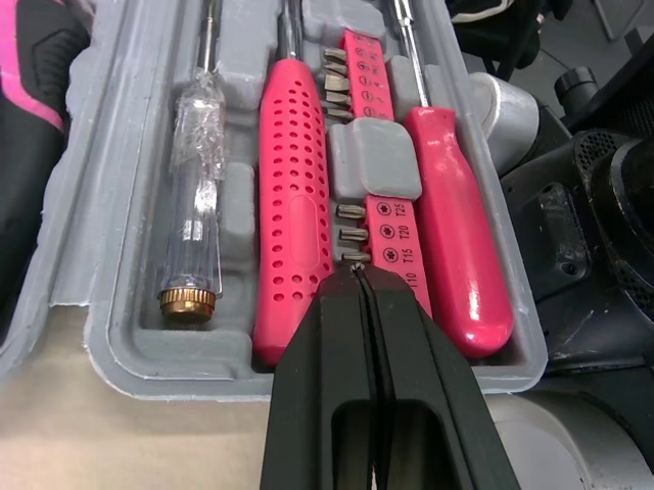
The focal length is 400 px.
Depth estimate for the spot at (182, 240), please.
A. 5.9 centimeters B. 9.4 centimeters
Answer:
B
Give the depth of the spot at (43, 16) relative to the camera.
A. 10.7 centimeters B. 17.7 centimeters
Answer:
A
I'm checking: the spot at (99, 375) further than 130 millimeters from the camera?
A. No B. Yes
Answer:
A
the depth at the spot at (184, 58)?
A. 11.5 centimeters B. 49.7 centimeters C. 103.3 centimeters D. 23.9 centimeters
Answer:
A
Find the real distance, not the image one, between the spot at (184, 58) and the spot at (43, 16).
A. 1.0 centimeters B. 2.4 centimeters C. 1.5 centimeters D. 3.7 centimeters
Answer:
D
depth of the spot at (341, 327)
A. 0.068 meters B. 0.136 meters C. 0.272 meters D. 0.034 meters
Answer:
A
